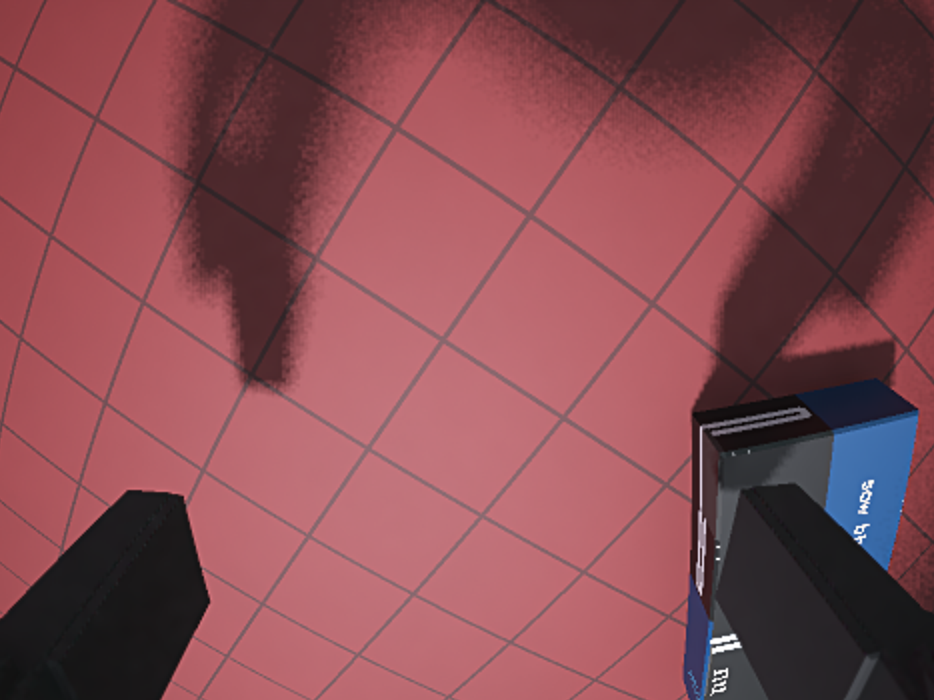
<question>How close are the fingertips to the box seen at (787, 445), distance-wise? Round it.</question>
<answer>about 3 in</answer>
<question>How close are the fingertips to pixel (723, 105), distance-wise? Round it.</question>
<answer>about 4 in</answer>
